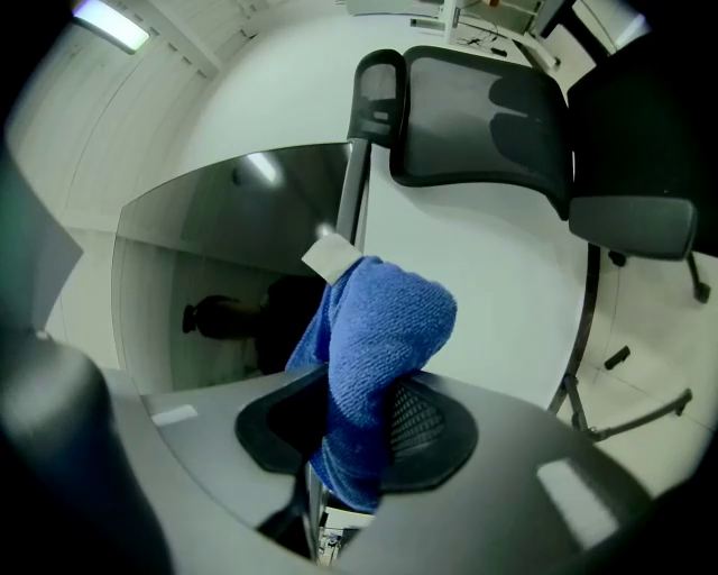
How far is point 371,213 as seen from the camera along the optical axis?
51.2cm

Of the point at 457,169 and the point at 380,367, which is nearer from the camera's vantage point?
the point at 380,367

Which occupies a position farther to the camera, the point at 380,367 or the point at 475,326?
the point at 475,326

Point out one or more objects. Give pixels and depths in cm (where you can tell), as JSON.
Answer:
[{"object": "small white tag", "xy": [330, 256]}, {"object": "cloth", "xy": [380, 338], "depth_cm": 8.4}]

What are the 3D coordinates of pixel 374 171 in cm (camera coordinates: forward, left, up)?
(49.0, -4.3, 35.9)

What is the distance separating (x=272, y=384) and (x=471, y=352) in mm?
637

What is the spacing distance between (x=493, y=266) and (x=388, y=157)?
1.580 ft

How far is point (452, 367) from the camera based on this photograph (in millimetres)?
518

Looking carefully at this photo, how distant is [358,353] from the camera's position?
3.26 inches

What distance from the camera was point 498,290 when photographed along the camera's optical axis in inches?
18.18

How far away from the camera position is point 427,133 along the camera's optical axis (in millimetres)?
364

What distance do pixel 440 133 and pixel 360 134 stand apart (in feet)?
0.723

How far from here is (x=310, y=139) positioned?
1.703 feet

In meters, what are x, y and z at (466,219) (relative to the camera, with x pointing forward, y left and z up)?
(0.457, -0.324, 0.195)

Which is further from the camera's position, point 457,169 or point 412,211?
point 412,211

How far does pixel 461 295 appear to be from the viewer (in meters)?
0.489

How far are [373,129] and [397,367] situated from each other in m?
0.545

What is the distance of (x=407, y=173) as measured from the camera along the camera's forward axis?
1.382 ft
